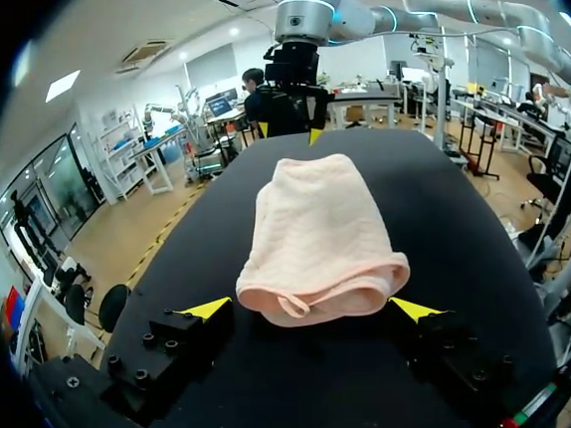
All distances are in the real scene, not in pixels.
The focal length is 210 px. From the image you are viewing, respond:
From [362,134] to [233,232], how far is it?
560mm

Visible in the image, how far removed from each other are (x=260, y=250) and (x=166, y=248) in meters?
0.246

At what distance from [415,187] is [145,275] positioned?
1.841ft

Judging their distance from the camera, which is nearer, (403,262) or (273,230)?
(403,262)

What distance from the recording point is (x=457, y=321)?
55 millimetres

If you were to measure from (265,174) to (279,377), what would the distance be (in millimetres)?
457

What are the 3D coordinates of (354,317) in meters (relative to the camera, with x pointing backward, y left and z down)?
(-0.205, -0.075, 0.115)

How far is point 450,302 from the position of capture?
0.582 ft

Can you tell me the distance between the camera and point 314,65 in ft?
0.939

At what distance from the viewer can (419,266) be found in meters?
0.232

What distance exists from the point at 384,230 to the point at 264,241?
0.516 ft

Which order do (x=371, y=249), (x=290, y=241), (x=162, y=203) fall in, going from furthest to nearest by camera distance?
(x=162, y=203) > (x=290, y=241) > (x=371, y=249)

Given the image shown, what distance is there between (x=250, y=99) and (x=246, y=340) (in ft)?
6.172

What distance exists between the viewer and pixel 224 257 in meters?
0.326

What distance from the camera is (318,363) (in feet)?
0.564

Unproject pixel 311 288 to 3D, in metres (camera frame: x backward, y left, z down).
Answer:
(-0.201, -0.026, 0.074)

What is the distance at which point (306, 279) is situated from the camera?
215 mm

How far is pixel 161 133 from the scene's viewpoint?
295.0 cm

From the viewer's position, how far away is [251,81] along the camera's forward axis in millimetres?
1678

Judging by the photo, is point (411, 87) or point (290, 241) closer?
point (290, 241)

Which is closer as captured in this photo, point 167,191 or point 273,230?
point 273,230

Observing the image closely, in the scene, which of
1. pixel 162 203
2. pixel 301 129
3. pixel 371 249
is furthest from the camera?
pixel 162 203

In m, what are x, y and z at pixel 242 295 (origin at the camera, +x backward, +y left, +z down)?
(-0.208, 0.047, 0.085)
